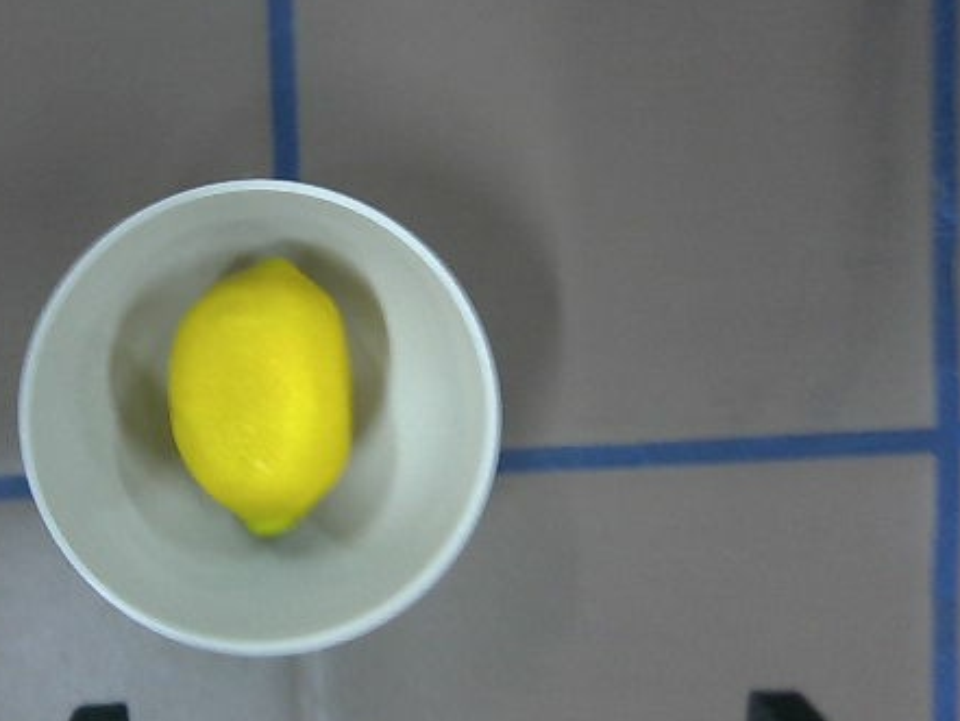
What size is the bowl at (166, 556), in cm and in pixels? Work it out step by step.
Real size ≈ 15.4 cm
Edge pixels: (20, 417), (499, 417)
Size in pixels = 499 - 20 = 479 px
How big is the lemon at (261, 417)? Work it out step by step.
Real size ≈ 9.5 cm
Edge pixels: (251, 266), (270, 535)
Size in pixels = √((270 - 251)² + (535 - 266)²) = 270 px
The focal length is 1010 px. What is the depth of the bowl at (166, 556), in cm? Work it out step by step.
Distance = focal length × real size / size in pixels = 1010 × 15.4 / 479 = 32.5 cm
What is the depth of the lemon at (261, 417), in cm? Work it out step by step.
Distance = focal length × real size / size in pixels = 1010 × 9.5 / 270 = 35.5 cm
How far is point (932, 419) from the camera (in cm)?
37.9
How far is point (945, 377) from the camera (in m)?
0.38
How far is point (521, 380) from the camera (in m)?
0.38
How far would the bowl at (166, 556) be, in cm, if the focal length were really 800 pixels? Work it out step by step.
Distance = focal length × real size / size in pixels = 800 × 15.4 / 479 = 25.7 cm
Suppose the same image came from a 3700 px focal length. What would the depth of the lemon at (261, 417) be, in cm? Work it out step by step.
Distance = focal length × real size / size in pixels = 3700 × 9.5 / 270 = 130.2 cm
